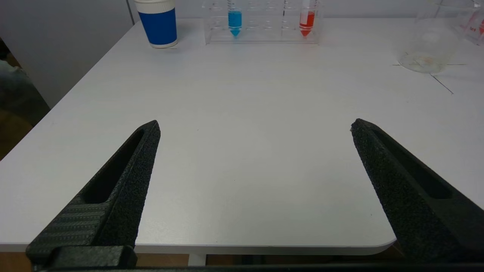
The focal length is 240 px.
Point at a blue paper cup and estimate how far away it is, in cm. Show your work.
Position in the image: (163, 25)
Edge pixels: (142, 24), (175, 22)
Apparent size = sqrt((175 - 142)**2 + (24 - 22)**2) = 33 px
Real size ~ 6.4 cm
Depth = focal length * real size / apparent size = 240 * 6.4 / 33 = 46.5 cm
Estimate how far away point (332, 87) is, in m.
0.392
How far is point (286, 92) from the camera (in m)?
0.382
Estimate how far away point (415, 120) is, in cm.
32.7
